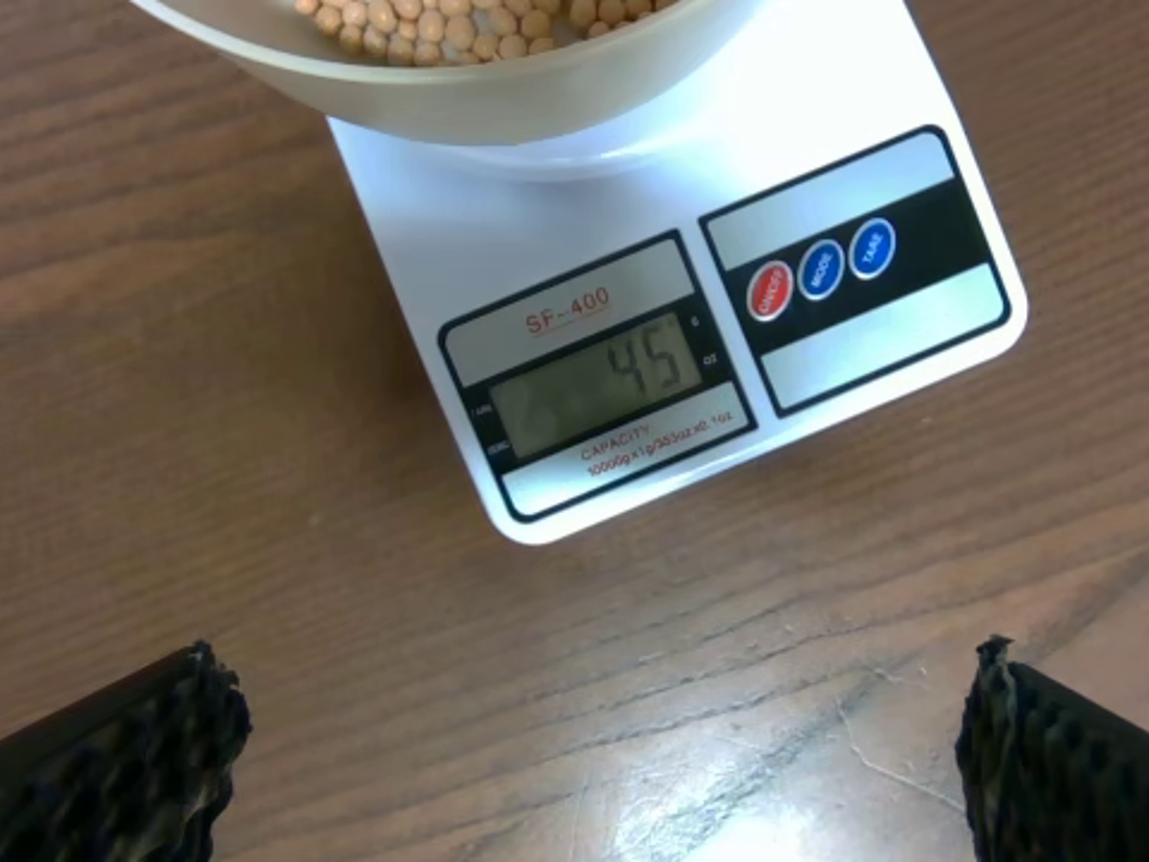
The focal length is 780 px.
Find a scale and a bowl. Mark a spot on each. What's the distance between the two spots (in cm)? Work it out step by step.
Scale: at (704, 274), depth ≈ 19.8 cm
Bowl: at (523, 99), depth ≈ 12.8 cm
Gap across the image ≈ 4.2 cm
Depth gap = 19.8 - 12.8 = 7.0 cm
Total distance = sqrt(gap across the image^2 + depth gap^2) = sqrt(4.2^2 + 7.0^2) = 8.2 cm
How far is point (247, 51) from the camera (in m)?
0.118
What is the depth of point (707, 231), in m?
0.198
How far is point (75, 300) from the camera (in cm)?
22.4
